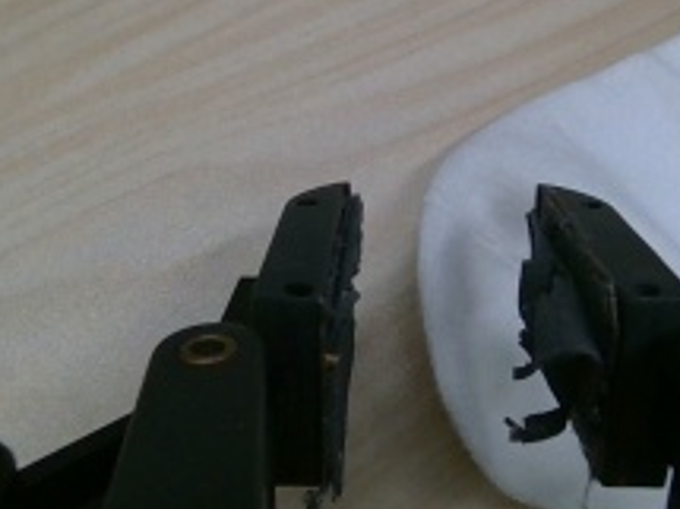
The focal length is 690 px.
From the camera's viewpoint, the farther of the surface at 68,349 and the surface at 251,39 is the surface at 251,39.
